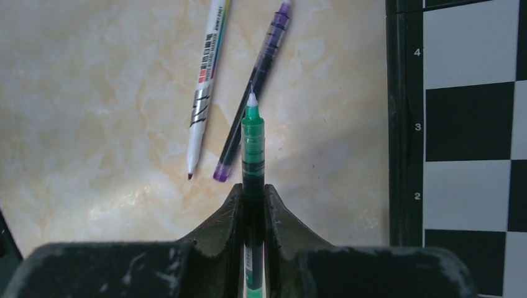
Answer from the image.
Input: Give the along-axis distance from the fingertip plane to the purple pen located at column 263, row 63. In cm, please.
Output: 6.2 cm.
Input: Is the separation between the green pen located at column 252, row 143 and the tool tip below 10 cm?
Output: Yes.
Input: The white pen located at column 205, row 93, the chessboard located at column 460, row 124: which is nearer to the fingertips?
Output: The white pen.
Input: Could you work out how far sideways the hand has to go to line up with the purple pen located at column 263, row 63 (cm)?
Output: 0.4 cm right.
